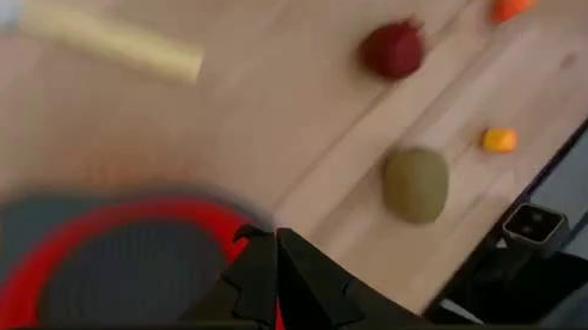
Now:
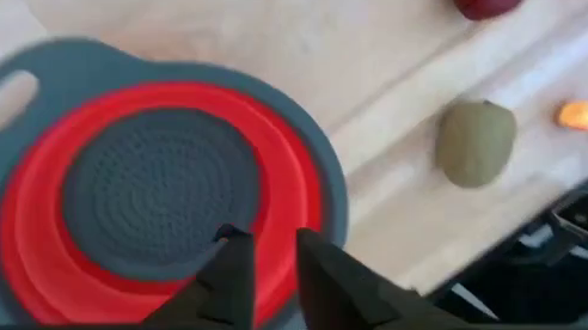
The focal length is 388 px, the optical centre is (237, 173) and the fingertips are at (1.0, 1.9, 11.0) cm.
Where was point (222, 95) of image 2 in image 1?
[173, 202]
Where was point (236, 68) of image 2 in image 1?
[184, 164]
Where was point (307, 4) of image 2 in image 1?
[238, 93]
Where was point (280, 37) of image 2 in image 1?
[221, 125]
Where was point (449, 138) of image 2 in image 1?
[393, 183]
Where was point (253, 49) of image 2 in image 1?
[199, 141]
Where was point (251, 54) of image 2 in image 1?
[197, 146]
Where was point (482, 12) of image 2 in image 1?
[392, 77]
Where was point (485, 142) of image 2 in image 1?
[425, 183]
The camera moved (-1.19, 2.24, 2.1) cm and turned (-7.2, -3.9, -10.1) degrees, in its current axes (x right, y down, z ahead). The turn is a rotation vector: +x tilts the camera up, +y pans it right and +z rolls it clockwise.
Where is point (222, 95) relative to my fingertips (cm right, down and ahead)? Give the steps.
Match in image 1: (173, 202)
Lens distortion: small
Without the rotation = (173, 202) rotated by (7.2, 3.9, 10.1) degrees = (200, 144)
Shift in y = 144 - 95 = 49 px
Pixels from centre = 144 - 173 = -29 px
Depth = (focal length * move down - pixels from centre * move ahead) / shift = (388 * 2.24 - (-29) * 2.1) / 49 = (869.12 - (-60.9)) / 49 = 930.02 / 49 = 19.0 cm
Right of the camera = (x - centre x) * depth / focal length = (222 - 237) * 19.0 / 388 = -0.7 cm
Down from the camera = (y - centre y) * depth / focal length = (95 - 173) * 19.0 / 388 = -3.8 cm
From the fingertips = (right, down, depth) - fingertips = (-0.7, -3.8, 19.0) - (1.0, 1.9, 11.0) = (-1.7, -5.7, 8.0) cm
Between the fingers? no
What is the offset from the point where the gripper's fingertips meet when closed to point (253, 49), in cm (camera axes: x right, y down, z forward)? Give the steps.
Match in image 1: (199, 141)
Lens distortion: small
Without the rotation = (199, 141) rotated by (7.2, 3.9, 10.1) degrees = (236, 88)
Shift in y = 88 - 49 = 39 px
Pixels from centre = 88 - 173 = -85 px
Depth = (focal length * move down - pixels from centre * move ahead) / shift = (388 * 2.24 - (-85) * 2.1) / 39 = (869.12 - (-178.5)) / 39 = 1047.62 / 39 = 26.9 cm
Right of the camera = (x - centre x) * depth / focal length = (253 - 237) * 26.9 / 388 = 1.1 cm
Down from the camera = (y - centre y) * depth / focal length = (49 - 173) * 26.9 / 388 = -8.6 cm
From the fingertips = (right, down, depth) - fingertips = (1.1, -8.6, 26.9) - (1.0, 1.9, 11.0) = (0.1, -10.5, 15.9) cm
Between the fingers? no
